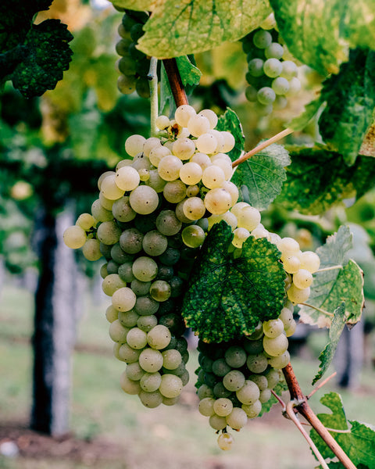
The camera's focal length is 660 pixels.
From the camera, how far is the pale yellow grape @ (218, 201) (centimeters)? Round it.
Approximately 35 cm

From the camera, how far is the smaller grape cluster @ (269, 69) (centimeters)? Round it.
Approximately 50 cm

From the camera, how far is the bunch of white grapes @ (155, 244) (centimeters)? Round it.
Approximately 37 cm

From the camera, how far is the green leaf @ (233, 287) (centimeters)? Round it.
Approximately 37 cm

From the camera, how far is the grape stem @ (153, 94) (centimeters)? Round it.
Approximately 42 cm

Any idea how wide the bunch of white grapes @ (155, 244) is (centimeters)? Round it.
Approximately 7 cm

